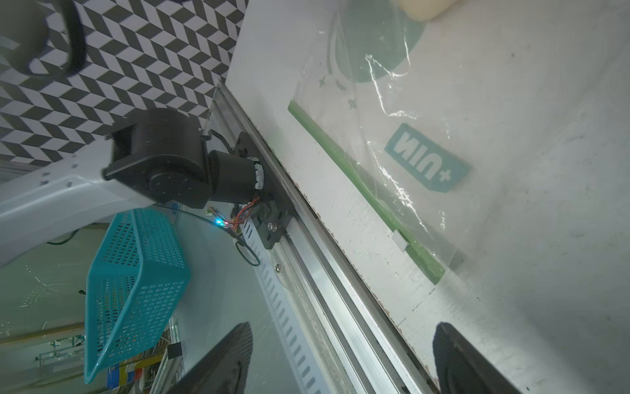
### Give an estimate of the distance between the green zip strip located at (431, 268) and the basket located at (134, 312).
20.5 in

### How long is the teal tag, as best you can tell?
2.3 in

